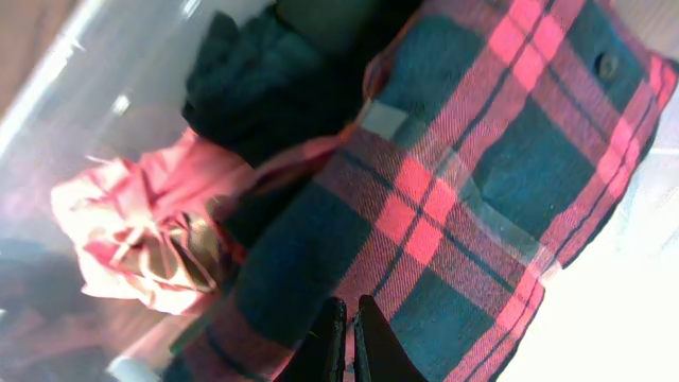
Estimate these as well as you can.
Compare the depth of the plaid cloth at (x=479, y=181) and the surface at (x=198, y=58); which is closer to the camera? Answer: the plaid cloth at (x=479, y=181)
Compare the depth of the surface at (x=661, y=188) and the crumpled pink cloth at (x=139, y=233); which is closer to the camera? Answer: the crumpled pink cloth at (x=139, y=233)
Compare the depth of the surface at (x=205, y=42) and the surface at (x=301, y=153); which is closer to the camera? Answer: the surface at (x=301, y=153)
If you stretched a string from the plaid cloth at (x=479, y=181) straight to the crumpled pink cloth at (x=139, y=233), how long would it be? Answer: 18.9 cm
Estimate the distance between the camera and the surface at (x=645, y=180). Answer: 24.7 cm
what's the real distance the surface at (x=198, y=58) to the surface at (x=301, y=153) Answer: 11.3 cm
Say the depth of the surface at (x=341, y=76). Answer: 22.1 cm
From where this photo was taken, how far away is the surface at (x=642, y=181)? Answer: 24.7 cm
